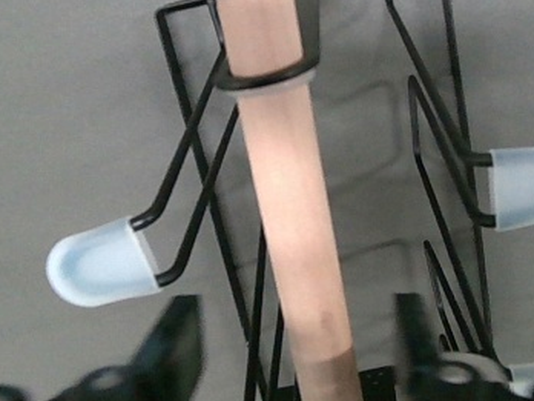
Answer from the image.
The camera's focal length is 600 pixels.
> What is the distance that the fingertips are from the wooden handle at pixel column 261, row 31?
around 3.9 in
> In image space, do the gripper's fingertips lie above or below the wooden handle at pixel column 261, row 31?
below
